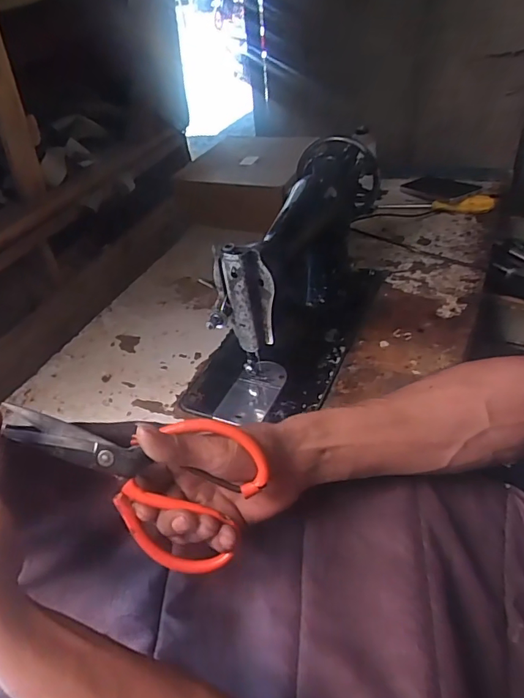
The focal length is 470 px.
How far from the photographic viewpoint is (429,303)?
0.71 meters

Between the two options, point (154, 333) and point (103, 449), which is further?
point (154, 333)

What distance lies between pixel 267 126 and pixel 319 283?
2.182ft

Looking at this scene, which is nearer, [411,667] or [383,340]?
[411,667]

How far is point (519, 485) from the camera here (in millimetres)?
468

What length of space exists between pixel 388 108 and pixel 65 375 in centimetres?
97.9

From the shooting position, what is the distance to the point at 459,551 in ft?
1.36

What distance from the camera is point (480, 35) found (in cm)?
103.3

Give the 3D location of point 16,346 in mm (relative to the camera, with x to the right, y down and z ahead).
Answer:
(-388, -4, 744)

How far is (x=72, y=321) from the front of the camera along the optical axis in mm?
848

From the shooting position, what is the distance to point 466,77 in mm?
1036

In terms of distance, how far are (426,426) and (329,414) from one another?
8.2 cm

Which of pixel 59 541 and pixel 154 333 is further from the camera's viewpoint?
pixel 154 333

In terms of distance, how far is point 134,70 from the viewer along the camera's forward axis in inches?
41.02

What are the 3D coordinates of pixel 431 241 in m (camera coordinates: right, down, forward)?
(0.303, -0.191, 0.847)

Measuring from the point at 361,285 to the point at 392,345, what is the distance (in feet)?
0.48

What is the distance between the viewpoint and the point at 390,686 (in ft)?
1.12

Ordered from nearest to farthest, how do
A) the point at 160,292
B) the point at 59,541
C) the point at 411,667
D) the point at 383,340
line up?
the point at 411,667 → the point at 59,541 → the point at 383,340 → the point at 160,292

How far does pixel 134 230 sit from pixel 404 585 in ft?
2.81

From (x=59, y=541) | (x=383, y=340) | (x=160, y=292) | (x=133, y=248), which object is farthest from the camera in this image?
(x=133, y=248)

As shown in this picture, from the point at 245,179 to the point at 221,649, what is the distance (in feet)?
2.56

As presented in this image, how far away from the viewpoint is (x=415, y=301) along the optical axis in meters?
0.72

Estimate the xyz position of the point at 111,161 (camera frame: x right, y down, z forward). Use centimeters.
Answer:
(-31.1, -38.8, 96.8)
